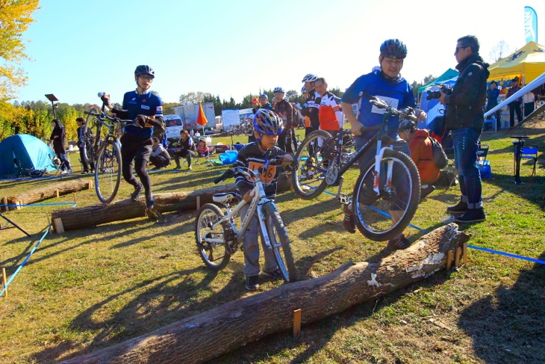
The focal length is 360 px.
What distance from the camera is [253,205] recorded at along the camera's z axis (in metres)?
3.80

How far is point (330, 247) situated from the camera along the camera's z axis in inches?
198

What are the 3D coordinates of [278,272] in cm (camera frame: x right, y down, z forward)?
(7, 111, 437)

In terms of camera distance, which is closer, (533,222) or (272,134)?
(272,134)

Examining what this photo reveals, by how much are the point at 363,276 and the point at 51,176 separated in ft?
49.2

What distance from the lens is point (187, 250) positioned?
542 centimetres

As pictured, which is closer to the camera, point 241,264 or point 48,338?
point 48,338

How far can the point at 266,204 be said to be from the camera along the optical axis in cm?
363

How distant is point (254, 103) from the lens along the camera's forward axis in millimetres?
12000

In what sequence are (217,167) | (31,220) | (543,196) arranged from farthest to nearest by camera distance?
(217,167)
(31,220)
(543,196)

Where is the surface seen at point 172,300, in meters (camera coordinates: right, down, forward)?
(-1.10, 1.31, 3.94)

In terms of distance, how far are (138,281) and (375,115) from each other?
3560mm

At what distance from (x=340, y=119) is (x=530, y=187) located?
159 inches

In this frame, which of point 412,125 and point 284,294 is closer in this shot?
point 284,294

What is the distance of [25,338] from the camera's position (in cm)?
340

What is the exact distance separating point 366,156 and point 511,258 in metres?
2.04

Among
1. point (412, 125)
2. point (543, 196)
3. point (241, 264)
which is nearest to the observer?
point (412, 125)

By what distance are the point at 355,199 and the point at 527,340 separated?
6.17 feet

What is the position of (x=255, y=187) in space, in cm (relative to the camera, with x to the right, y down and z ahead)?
(-18, 6, 375)

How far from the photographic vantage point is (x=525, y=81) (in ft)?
55.0

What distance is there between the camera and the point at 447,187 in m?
7.70

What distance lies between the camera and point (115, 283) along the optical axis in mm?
4465

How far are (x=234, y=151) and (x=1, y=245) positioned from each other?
32.4 feet
